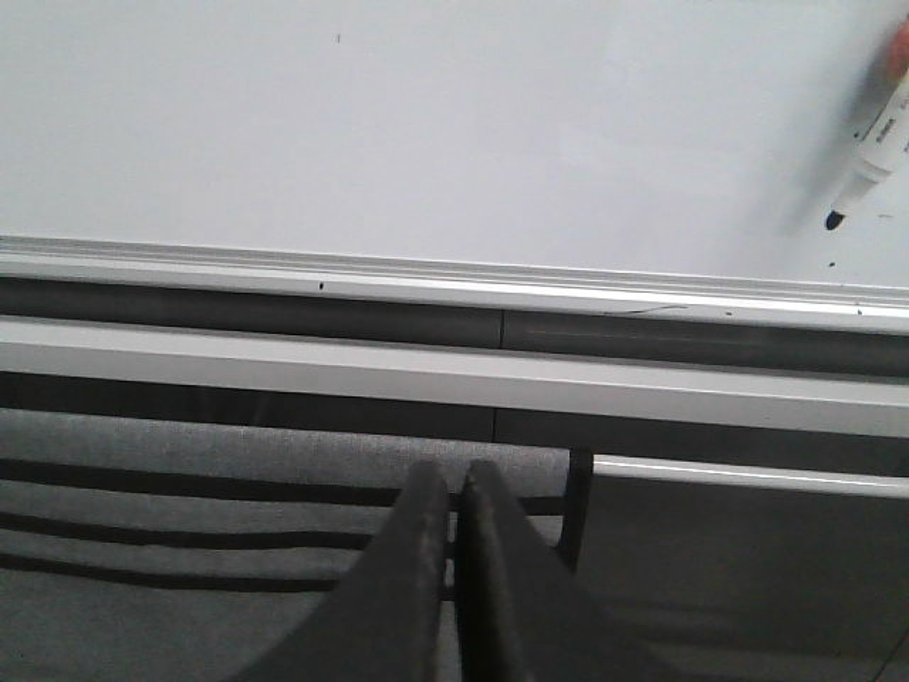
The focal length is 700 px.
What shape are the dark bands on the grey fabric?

They are long, narrow stripes.

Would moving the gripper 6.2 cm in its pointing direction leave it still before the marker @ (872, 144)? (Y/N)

Y

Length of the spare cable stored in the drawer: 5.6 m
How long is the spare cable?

5.6 m

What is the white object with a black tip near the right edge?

It is a marker pen.

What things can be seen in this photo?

A white surface with a marker on it, pale horizontal rails, grey fabric with black stripes, and dark gripper fingers are in view.

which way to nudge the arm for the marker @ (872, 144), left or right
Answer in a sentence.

Relative to my fingers, the marker @ (872, 144) is on my right.

